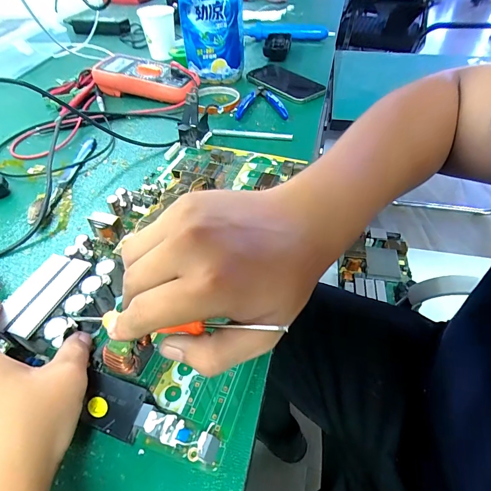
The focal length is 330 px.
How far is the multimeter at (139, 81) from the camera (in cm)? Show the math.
Edge pixels: (91, 71), (198, 86)
Actual size ≈ 18.4 cm
Size in the image = √((198 - 91)² + (86 - 71)²) = 108 px
Depth = focal length · actual size / size in the image = 330 · 18.4 / 108 = 56.2 cm
